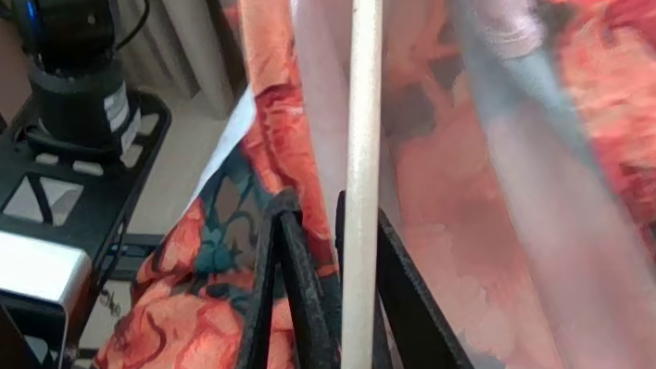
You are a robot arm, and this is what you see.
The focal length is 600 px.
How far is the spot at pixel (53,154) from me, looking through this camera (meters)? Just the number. 0.589
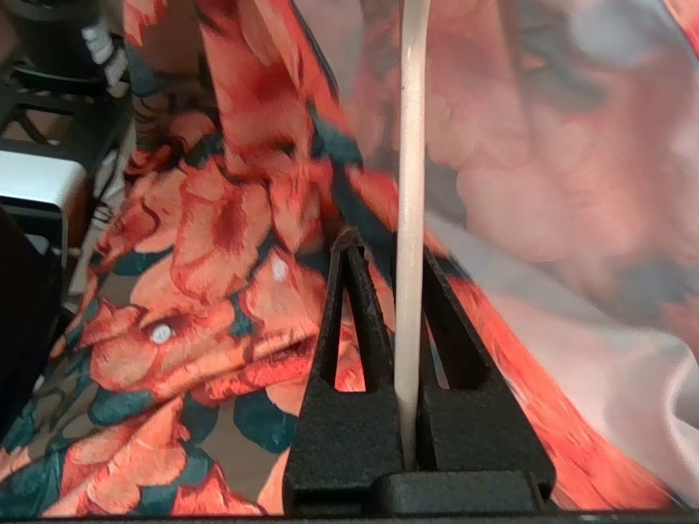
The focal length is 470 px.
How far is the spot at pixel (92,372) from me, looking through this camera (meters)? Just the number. 0.293
